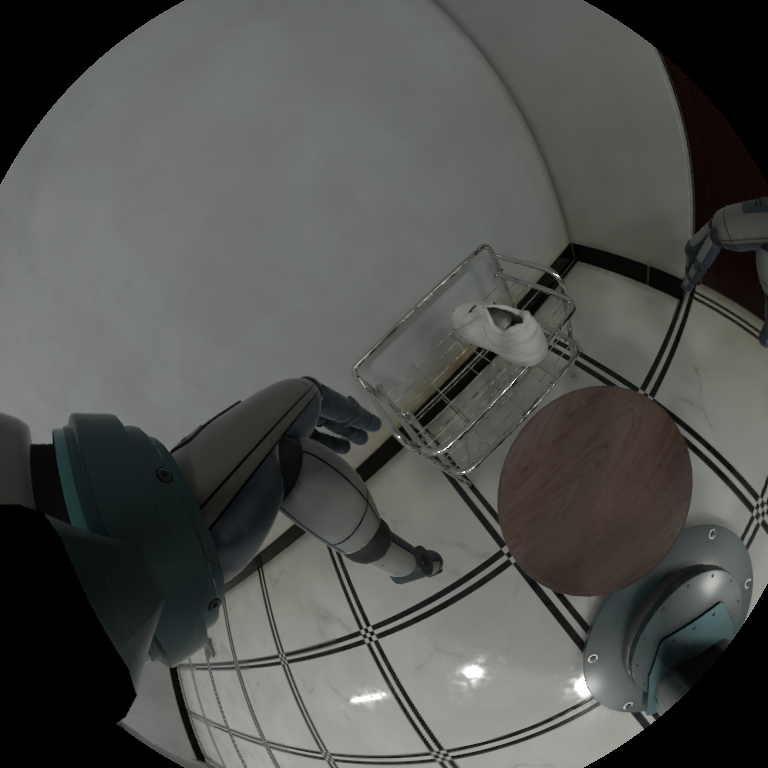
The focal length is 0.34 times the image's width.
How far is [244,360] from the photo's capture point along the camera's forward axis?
605 mm

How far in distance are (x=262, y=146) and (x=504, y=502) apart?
81.5cm

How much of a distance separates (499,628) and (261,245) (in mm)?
1161

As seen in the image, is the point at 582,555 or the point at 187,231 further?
the point at 187,231

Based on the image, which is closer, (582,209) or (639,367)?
(639,367)

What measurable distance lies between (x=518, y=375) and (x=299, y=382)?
0.466 m

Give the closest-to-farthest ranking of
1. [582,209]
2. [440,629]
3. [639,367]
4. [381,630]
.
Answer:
[440,629]
[639,367]
[381,630]
[582,209]

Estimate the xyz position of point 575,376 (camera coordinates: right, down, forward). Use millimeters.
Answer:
(647, -25, 716)

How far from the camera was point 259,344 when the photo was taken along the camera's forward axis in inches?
23.78

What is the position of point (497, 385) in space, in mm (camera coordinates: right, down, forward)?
(421, 6, 905)

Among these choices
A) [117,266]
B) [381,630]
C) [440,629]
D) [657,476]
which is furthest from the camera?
[381,630]

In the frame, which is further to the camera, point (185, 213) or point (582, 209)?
point (582, 209)

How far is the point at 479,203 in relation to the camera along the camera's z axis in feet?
2.100

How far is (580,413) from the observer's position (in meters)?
0.294

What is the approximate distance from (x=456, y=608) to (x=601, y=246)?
145.5 centimetres

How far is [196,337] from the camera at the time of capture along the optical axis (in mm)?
519

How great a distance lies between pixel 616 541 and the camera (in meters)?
0.179

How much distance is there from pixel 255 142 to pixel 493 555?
1222 mm

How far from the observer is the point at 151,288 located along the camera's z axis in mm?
408

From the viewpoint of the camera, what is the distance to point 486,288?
81.4 cm

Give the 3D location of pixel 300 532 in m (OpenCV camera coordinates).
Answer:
(-0.393, 0.699, 1.047)

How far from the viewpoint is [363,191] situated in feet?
1.689

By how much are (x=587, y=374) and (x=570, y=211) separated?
2.320 ft
